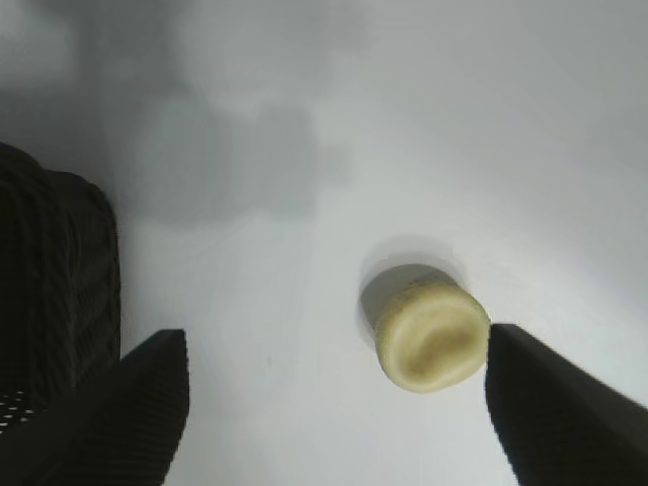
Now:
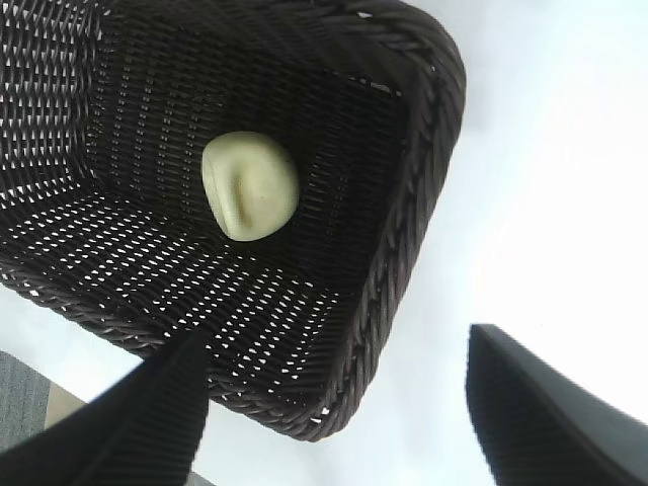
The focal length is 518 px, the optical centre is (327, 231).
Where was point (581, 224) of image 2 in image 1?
[275, 266]
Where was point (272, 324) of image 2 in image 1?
out of view
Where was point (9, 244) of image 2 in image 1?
out of view
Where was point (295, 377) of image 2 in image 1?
out of view
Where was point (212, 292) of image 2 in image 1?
out of view
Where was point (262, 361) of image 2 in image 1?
out of view
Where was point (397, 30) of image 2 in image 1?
out of view
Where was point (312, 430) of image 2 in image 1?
out of view
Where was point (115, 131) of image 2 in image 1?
out of view
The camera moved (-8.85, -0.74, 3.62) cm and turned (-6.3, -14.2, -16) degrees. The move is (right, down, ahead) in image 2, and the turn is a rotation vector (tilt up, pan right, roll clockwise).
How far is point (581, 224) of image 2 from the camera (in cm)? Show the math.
Match in image 1: (275, 266)
Lens distortion: small
With the camera's turn undone = (275, 266) rotated by (6.3, 14.2, 16) degrees = (403, 212)
Parallax in x = 403 − 581 = -178 px
Pixels from centre = 403 − 327 = 76 px
Depth = (focal length × move right − pixels from centre × move ahead) ÷ parallax = (518 × (-8.85) − 76 × 3.62) ÷ (-178) = (-4584.3 − 275.12) ÷ (-178) = -4859.42 ÷ (-178) = 27.3 cm
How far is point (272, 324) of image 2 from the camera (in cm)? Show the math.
Match in image 1: out of view, so can't triangulate
Depth by eye ≈ 29.4 cm
